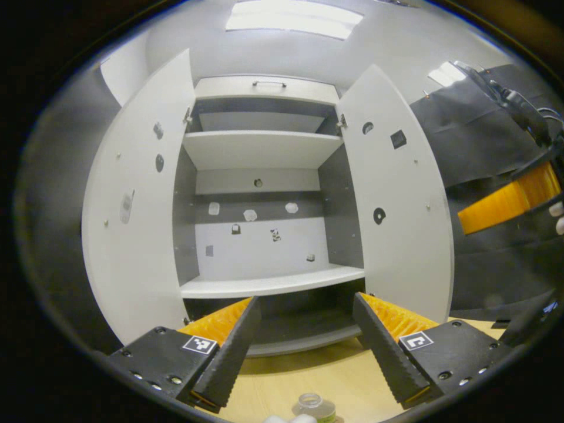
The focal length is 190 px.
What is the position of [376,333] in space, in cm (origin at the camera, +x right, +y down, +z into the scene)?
(5.3, 8.3, 7.8)

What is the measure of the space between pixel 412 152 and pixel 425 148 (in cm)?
3.1

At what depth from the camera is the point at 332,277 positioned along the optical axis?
443 millimetres

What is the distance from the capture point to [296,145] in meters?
0.588

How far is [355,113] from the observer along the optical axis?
443 millimetres

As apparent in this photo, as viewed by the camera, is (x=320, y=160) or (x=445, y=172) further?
(x=445, y=172)

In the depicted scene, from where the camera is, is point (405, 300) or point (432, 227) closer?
point (432, 227)

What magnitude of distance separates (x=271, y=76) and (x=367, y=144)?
1.591 ft

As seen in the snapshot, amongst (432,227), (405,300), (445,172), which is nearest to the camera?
(432,227)

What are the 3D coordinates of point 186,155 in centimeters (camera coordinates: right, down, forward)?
(-31.7, -20.3, 53.4)

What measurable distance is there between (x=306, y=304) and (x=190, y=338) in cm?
70.0

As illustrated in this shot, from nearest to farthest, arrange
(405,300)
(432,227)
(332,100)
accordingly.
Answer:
(432,227) → (405,300) → (332,100)

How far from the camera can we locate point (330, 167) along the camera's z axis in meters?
0.666

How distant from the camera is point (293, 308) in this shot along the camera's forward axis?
646mm

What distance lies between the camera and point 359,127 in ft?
1.433

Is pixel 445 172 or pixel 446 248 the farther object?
pixel 445 172

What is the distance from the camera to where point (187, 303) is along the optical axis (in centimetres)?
37.6

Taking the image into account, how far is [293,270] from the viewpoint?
27.14 inches

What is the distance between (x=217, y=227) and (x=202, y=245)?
0.097 meters

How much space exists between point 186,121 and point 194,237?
437 mm

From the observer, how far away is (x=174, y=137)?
36.6cm

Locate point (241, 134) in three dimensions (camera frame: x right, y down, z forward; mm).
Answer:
(-124, -250, 495)

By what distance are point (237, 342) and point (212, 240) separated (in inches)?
23.96
